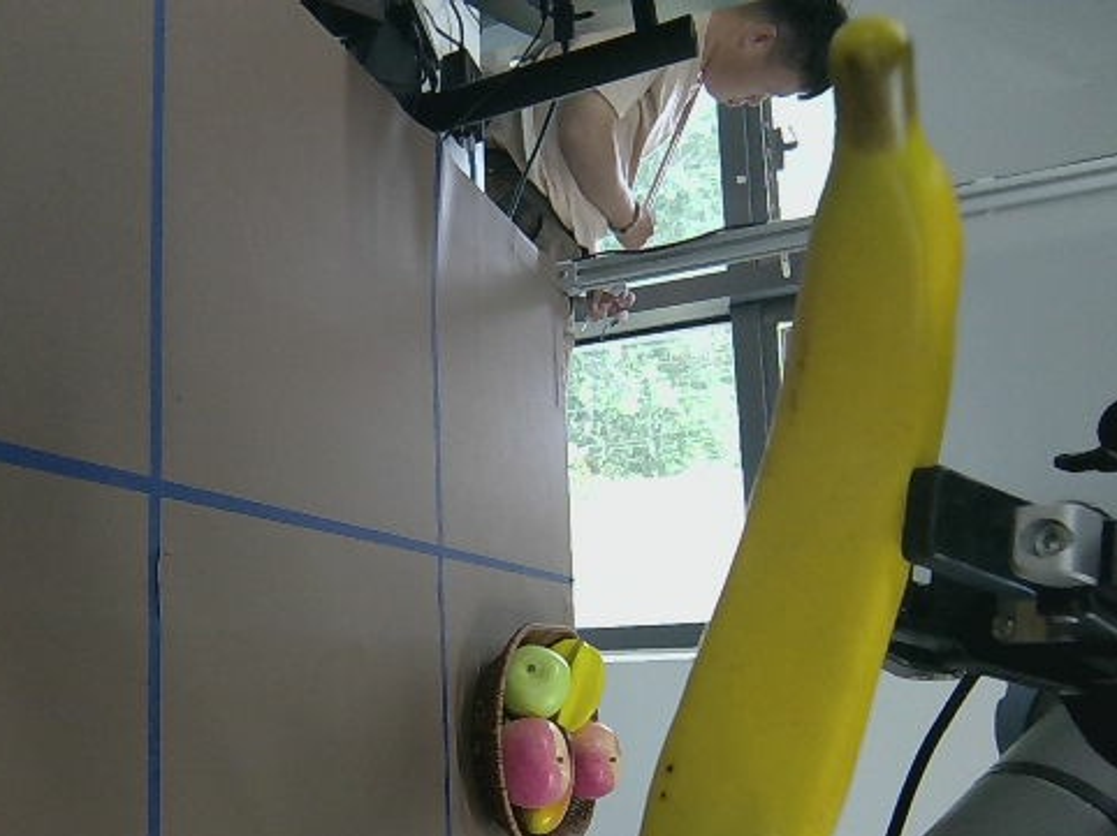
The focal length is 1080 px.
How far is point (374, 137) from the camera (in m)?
0.916
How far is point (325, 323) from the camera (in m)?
0.820
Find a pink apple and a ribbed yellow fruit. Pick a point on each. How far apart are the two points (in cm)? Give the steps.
Pink apple: at (596, 746), depth: about 111.5 cm
Ribbed yellow fruit: at (756, 763), depth: about 19.8 cm
Difference in the image plane: about 20.1 cm
Depth difference = 111.5 - 19.8 = 91.7 cm
Distance = sqrt(difference in the image plane^2 + depth difference^2) = sqrt(20.1^2 + 91.7^2) = 93.9 cm
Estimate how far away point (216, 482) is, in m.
0.680
